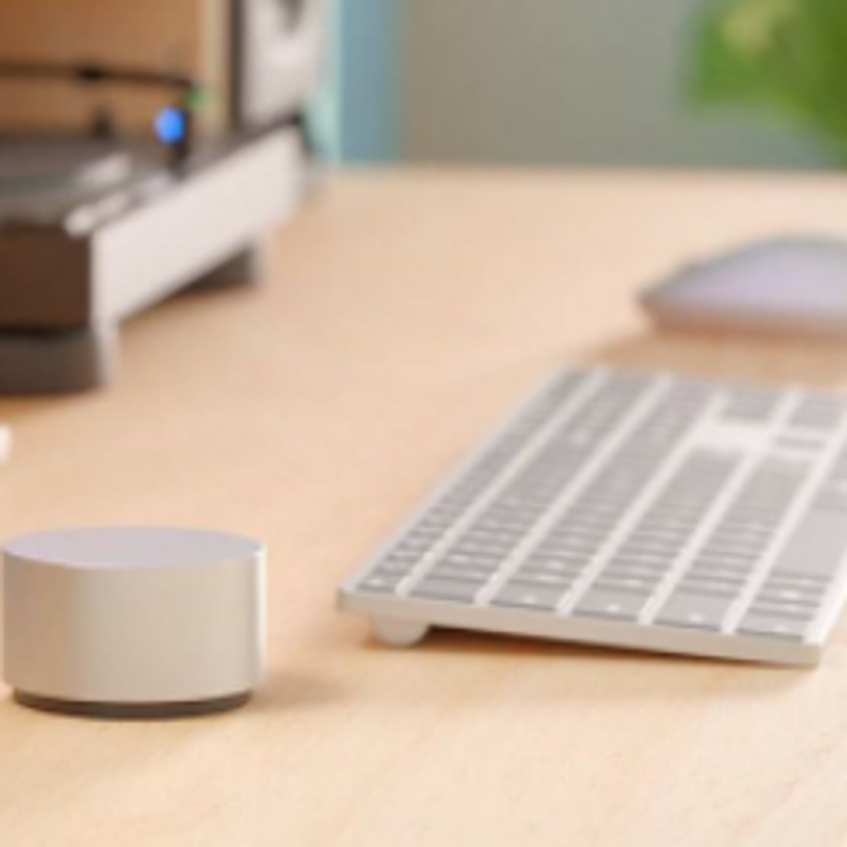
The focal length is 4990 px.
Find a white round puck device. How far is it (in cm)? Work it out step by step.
Position in the image: (133, 619)
Endpoints: (1, 619), (262, 623)
Apparent size = √((262 - 1)² + (623 - 619)²) = 261 px
Physical size ≈ 6.2 cm
Depth = focal length × physical size / apparent size = 4990 × 6.2 / 261 = 118.5 cm
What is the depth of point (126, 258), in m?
1.549
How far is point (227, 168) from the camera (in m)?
1.668
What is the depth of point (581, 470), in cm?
136.9
